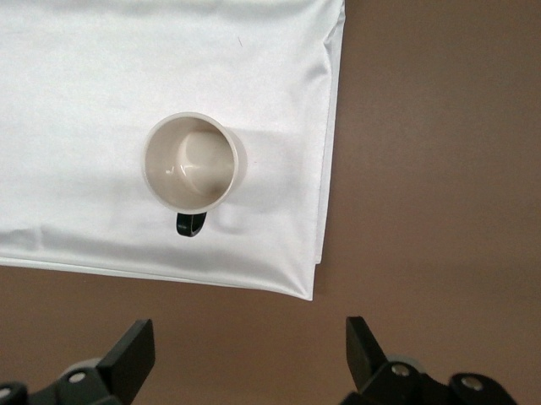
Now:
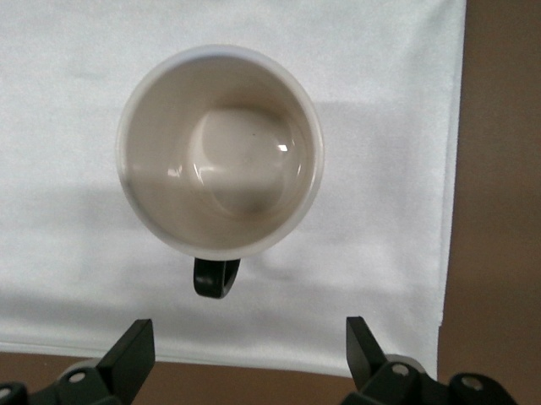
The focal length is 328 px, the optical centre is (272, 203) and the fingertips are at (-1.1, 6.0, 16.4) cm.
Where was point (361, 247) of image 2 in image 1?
[276, 216]
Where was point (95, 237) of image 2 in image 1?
[119, 203]
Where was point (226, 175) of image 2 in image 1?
[199, 170]
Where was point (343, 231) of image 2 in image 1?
[266, 207]
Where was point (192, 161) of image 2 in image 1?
[179, 162]
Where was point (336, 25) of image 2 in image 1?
[265, 86]
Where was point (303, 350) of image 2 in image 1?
[240, 274]
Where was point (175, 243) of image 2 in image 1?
[167, 205]
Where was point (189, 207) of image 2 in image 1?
[177, 189]
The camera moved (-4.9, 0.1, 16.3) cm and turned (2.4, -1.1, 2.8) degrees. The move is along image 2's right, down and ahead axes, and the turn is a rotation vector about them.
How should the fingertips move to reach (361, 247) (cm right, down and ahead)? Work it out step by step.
Same point in image 1: (276, 216)
Lens distortion: small
Without the rotation = (276, 216) rotated by (-2.4, 1.1, -2.8) degrees = (283, 229)
Shift in x = 283 − 361 = -78 px
Pixels from centre = 283 − 272 = 11 px
Depth = (focal length × move right − pixels from centre × move ahead) / shift = (328 × (-4.9) − 11 × 16.3) / (-78) = (-1607.2 − 179.3) / (-78) = -1786.5 / (-78) = 22.9 cm
Right of the camera = (x − centre x) × depth / focal length = (361 − 272) × 22.9 / 328 = 6.2 cm
Down from the camera = (y − centre y) × depth / focal length = (247 − 203) × 22.9 / 328 = 3.1 cm
Offset = (right, down, depth) − fingertips = (6.2, 3.1, 22.9) − (-1.1, 6.0, 16.4) = (7.3, -2.9, 6.5) cm
Between the fingers? no
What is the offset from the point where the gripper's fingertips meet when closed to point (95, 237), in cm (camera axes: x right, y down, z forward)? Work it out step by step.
Same point in image 1: (119, 203)
Lens distortion: small
Without the rotation = (119, 203) rotated by (-2.4, 1.1, -2.8) degrees = (127, 224)
Shift in x = 127 − 95 = 32 px
Pixels from centre = 127 − 272 = -145 px
Depth = (focal length × move right − pixels from centre × move ahead) / shift = (328 × (-4.9) − (-145) × 16.3) / 32 = (-1607.2 − (-2363.5)) / 32 = 756.3 / 32 = 23.6 cm
Right of the camera ≈ -12.9 cm
Down from the camera ≈ 2.4 cm
Offset = (right, down, depth) − fingertips = (-12.9, 2.4, 23.6) − (-1.1, 6.0, 16.4) = (-11.8, -3.6, 7.2) cm
Between the fingers? no
